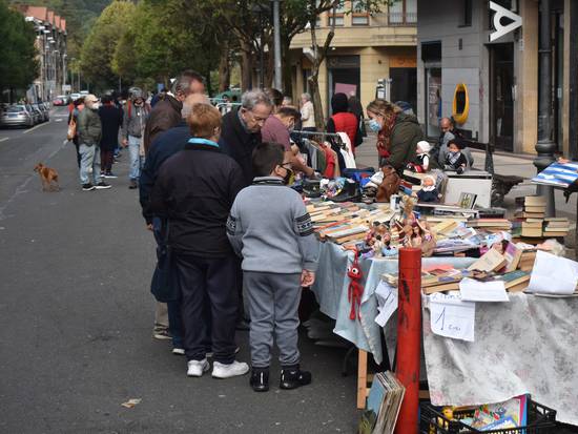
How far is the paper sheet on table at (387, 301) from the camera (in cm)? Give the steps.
Endpoints: (385, 281), (384, 327)
Real span ≈ 27.2 cm
Span in pixels = √((385 − 384)² + (327 − 281)²) = 46 px
Focal length ≈ 1100 px
Distance from the camera = focal length × real span / span in pixels = 1100 × 27.2 / 46 = 650.4 cm
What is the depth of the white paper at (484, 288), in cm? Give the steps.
Endpoints: (459, 289), (507, 293)
Real span ≈ 27.7 cm
Span in pixels = √((507 − 459)² + (293 − 289)²) = 48 px
Distance from the camera = focal length × real span / span in pixels = 1100 × 27.7 / 48 = 634.8 cm
